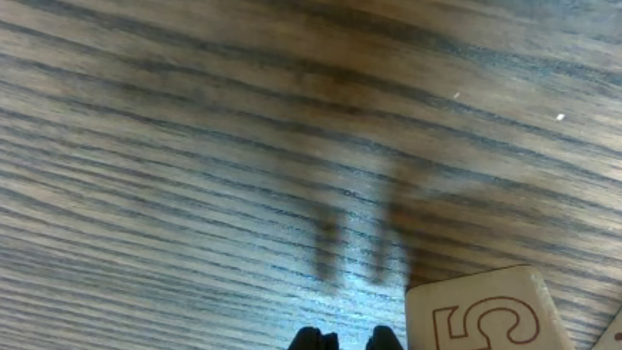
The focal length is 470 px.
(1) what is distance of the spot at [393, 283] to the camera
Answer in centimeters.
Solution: About 10.4 centimeters.
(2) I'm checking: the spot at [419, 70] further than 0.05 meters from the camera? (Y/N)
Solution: Y.
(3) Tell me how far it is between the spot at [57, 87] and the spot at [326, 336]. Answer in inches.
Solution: About 3.1 inches.
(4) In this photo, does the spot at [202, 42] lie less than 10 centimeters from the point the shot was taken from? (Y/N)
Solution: Y.
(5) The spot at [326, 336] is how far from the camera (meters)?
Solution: About 0.111 meters.
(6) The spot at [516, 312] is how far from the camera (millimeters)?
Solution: About 88 millimeters.
